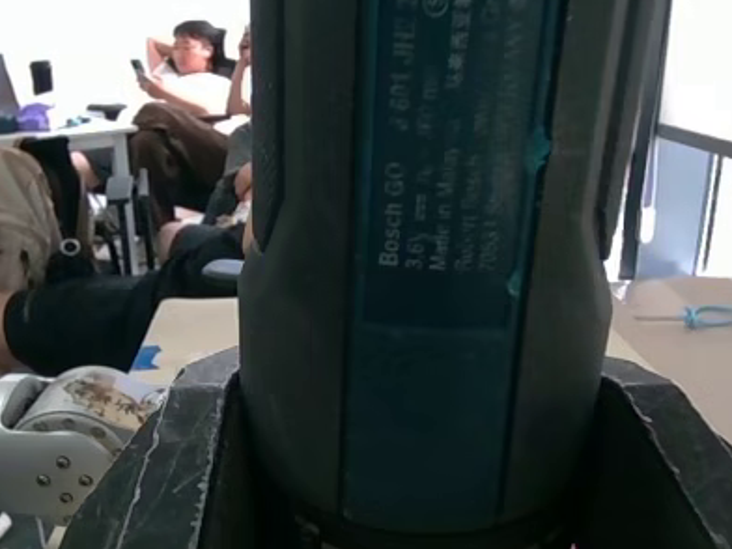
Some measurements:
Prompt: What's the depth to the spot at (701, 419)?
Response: 2.8 inches.

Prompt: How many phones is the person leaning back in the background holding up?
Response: One

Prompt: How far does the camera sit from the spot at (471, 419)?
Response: I'd estimate 2.6 inches.

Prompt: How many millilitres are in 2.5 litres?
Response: 2500 mL

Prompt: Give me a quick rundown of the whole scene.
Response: A dark grey and teal Bosch GO tool fills the middle of the view, between the black jaws of a gripper. Behind it are light tabletops, a white device at the lower left and a blue-handled item on the right. In the bright room at the upper left, people are sitting back in chairs, one of them looking at a phone.

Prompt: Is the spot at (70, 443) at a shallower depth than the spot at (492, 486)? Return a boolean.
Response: False

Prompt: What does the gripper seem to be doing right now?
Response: It seems to be gripping or closing in on the object right in front of the camera.

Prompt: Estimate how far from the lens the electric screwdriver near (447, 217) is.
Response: Somewhere near 2.4 inches.

